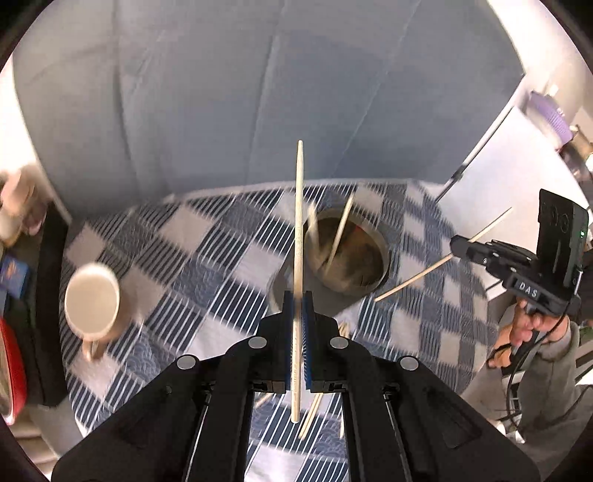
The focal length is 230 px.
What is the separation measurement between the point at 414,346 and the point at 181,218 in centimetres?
50.4

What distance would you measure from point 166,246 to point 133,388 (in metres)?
0.236

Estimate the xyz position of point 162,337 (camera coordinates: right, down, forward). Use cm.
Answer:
(-19.0, 13.6, 26.2)

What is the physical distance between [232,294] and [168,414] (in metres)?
0.300

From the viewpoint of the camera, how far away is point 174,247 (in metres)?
0.341

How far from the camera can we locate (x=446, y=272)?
0.506 metres

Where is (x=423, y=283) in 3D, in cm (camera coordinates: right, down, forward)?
(29.5, 9.4, 46.1)

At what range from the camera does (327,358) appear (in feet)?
0.240

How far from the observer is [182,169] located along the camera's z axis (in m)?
0.337

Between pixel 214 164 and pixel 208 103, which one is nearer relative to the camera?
pixel 208 103

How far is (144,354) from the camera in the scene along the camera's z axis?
24.0cm

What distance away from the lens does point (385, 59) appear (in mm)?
264

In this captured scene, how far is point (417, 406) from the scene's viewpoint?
0.046 meters

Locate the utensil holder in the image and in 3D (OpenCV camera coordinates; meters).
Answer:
(348, 256), at (0.067, 0.018, 0.279)

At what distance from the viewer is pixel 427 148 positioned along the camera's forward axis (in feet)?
1.750

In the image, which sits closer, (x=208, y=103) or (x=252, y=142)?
(x=208, y=103)

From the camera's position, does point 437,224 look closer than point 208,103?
No

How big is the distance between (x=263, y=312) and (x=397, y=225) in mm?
397

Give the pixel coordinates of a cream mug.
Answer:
(93,297)

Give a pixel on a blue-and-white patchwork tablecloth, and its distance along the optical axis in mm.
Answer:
(208, 237), 370 mm
